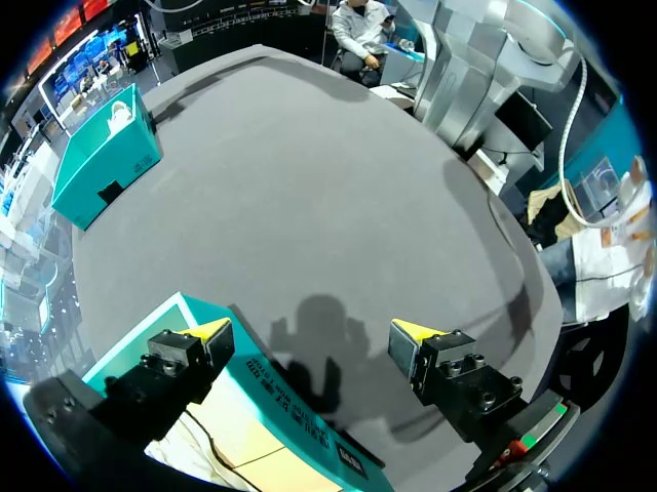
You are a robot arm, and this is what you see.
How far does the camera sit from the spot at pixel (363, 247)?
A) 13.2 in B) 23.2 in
A
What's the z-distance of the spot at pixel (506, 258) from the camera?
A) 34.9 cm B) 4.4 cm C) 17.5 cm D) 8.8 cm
A
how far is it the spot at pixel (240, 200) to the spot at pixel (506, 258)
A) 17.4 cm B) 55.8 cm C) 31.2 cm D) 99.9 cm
B
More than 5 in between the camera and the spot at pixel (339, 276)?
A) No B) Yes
B
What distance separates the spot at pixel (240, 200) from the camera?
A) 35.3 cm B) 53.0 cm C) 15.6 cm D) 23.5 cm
A
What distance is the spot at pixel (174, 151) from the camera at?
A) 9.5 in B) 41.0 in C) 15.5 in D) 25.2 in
C
